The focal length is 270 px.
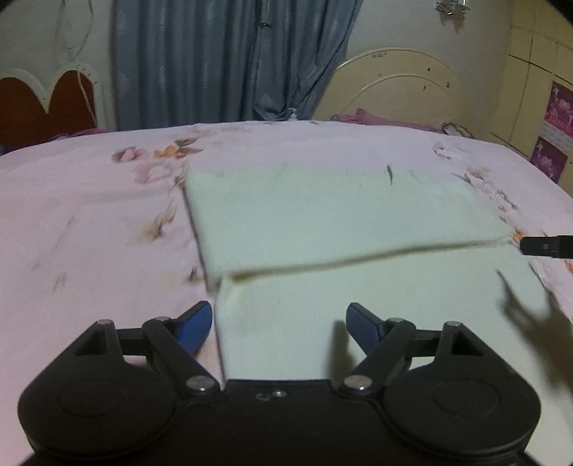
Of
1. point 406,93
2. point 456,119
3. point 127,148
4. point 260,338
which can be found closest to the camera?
point 260,338

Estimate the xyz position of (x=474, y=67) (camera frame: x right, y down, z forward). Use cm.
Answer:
(171.3, -155.1, 147.4)

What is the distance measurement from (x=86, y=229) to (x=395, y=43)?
78.18 inches

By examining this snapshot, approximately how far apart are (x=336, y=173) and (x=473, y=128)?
2580 millimetres

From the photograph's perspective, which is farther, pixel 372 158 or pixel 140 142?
pixel 372 158

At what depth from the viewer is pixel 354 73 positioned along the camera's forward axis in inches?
54.84

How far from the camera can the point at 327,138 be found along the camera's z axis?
1.368 ft

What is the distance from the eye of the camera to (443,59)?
140.9cm

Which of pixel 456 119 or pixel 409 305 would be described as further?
pixel 456 119

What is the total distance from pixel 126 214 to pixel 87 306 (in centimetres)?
10.1

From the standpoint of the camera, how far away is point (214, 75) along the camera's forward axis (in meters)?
1.199

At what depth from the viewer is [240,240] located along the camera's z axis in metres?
0.202

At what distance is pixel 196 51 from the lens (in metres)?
1.079

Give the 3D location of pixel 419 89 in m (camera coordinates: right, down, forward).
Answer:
(1.043, -1.155, 1.546)

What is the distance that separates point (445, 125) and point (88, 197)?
2.458 metres

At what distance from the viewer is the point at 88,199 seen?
8.84 inches

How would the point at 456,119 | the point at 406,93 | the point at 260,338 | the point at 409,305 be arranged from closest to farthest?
the point at 260,338
the point at 409,305
the point at 406,93
the point at 456,119

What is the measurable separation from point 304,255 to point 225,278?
60 millimetres

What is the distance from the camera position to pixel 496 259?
22.1cm

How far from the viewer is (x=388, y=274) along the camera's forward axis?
0.192 m

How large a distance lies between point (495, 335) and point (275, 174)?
0.272 metres

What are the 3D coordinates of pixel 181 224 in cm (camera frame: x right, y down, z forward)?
(-8.3, -1.6, 21.3)

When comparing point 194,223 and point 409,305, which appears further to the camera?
point 194,223
